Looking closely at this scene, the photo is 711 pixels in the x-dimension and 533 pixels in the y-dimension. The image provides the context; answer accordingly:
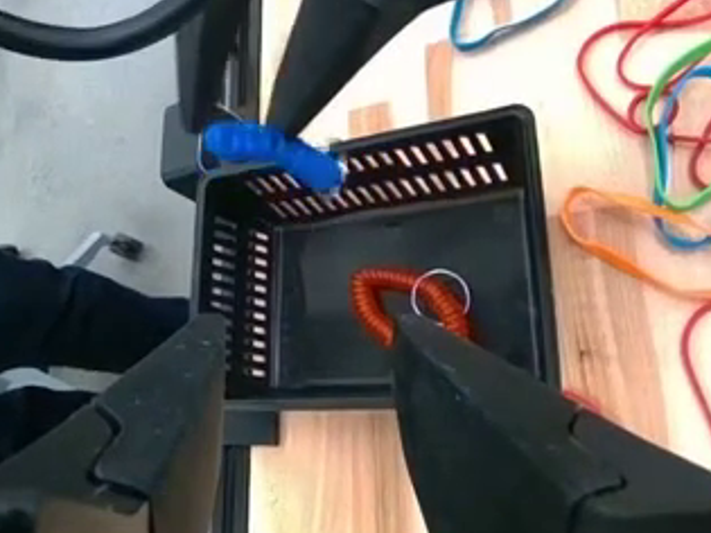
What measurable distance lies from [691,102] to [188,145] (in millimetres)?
222

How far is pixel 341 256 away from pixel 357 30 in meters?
0.176

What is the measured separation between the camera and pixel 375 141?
1.023ft

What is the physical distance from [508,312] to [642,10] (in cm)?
14.5

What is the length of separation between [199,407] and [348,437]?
0.886 ft

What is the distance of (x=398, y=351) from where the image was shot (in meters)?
0.109

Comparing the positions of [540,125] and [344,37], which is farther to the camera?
[540,125]

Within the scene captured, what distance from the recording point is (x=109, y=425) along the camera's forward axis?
0.069 m

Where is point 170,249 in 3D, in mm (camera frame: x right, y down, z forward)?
(-389, -35, 1500)

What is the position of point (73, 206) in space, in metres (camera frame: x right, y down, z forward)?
(-0.674, -0.142, 1.670)

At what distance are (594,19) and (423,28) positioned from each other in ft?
0.268

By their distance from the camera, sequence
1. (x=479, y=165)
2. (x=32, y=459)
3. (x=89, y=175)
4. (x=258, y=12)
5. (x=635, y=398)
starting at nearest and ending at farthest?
1. (x=32, y=459)
2. (x=635, y=398)
3. (x=479, y=165)
4. (x=258, y=12)
5. (x=89, y=175)

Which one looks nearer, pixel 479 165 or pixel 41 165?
pixel 479 165

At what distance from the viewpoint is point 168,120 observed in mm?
365

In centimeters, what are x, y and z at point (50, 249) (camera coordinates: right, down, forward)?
(-72.8, -3.9, 166.7)

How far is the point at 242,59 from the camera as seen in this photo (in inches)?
16.70

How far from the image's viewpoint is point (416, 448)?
0.323 feet

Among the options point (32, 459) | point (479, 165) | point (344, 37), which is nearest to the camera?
point (32, 459)

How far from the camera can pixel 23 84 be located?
1877 millimetres

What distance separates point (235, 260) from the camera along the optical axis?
35.6cm

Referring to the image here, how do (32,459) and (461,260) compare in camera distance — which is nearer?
(32,459)

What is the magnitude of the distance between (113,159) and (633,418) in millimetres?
1538

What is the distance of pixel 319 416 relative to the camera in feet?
1.151
